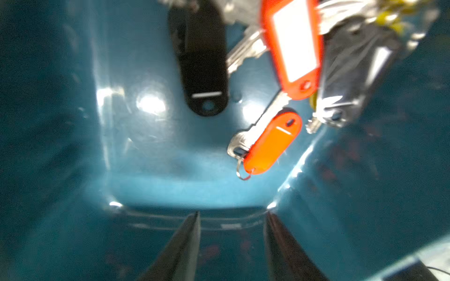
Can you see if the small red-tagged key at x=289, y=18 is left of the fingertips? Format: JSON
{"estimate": false}
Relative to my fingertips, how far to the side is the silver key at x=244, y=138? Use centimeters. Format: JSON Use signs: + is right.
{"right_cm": 1}
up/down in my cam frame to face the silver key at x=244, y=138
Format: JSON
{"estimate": "up"}
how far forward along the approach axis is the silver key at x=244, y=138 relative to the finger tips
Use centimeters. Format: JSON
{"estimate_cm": 2}
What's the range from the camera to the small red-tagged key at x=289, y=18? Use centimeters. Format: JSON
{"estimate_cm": 6}
